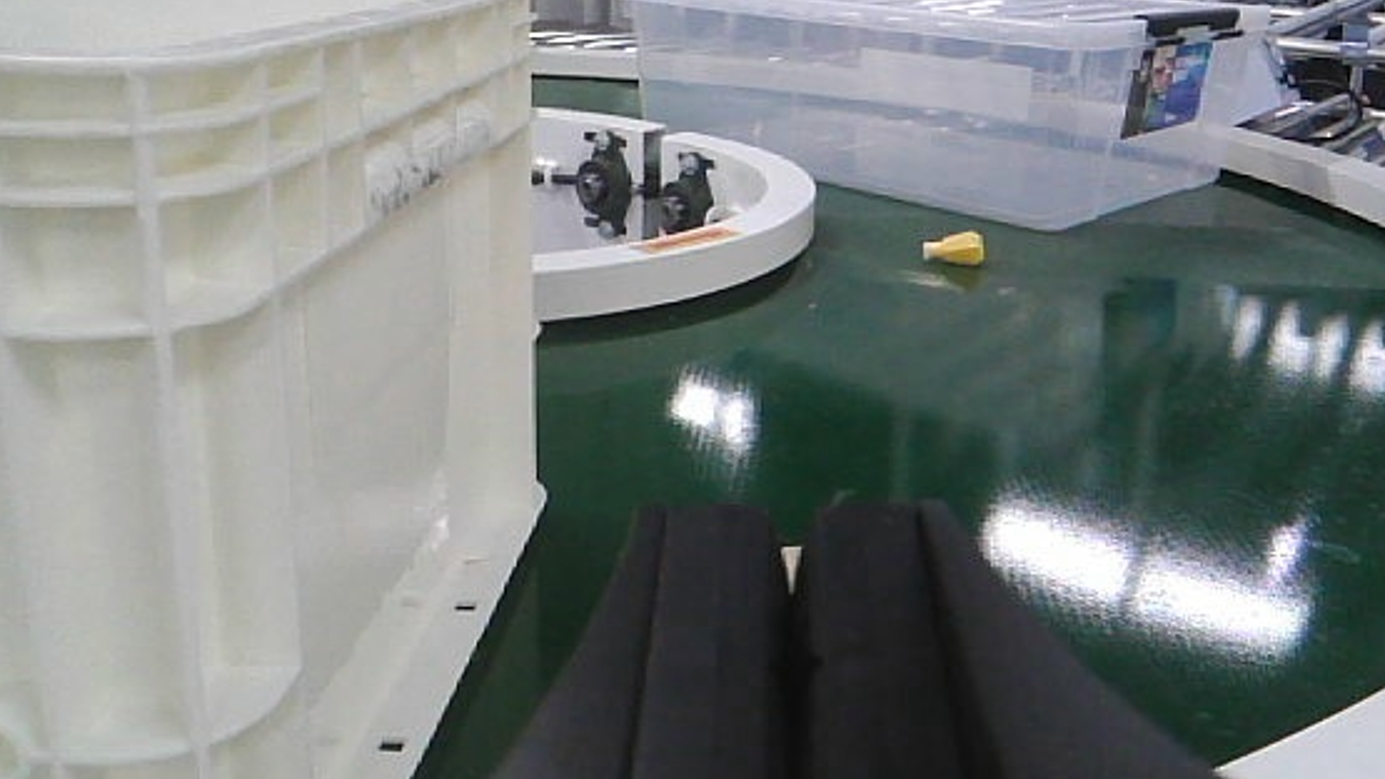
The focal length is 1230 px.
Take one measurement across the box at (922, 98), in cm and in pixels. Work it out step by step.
Actual span ~ 60.5 cm
Endpoints: (642, 76), (1199, 121)
Span in the image = sqrt((1199 - 642)**2 + (121 - 76)**2) = 559 px
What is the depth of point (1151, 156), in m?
1.144
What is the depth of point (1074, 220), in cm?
106.4
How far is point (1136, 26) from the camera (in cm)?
103.7
